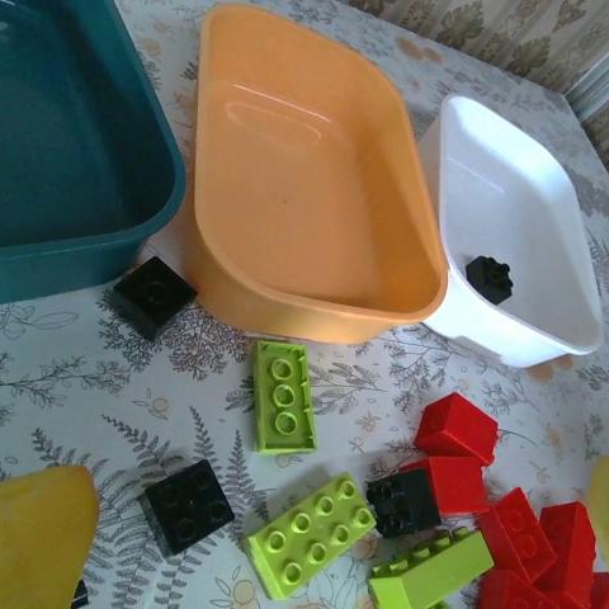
Asked to hand over the left-hand one of the two as seen in the picture, which would you give, the lego @ column 289, row 551 or the square black brick @ column 151, row 294?
The square black brick
When carrying the orange tub @ column 315, row 244 past obstacles, does the arm need less clearance than with the square black brick @ column 151, row 294?
No
Would the orange tub @ column 315, row 244 slide through a gap that the lego @ column 289, row 551 only barely fits through?
No
From the camera's view, would pushing the lego @ column 289, row 551 on its left side make it slide toward the square black brick @ column 151, row 294?
No
